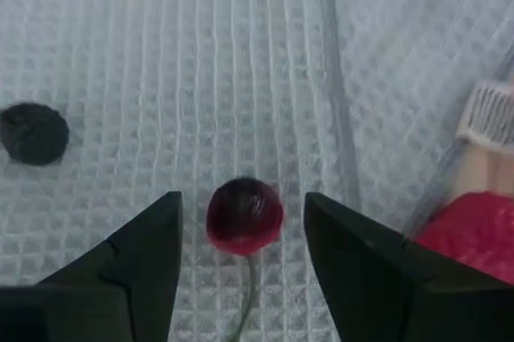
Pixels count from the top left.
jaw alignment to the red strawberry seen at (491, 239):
Right by 65 mm and down by 4 mm.
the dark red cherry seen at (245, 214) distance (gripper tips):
3 mm.
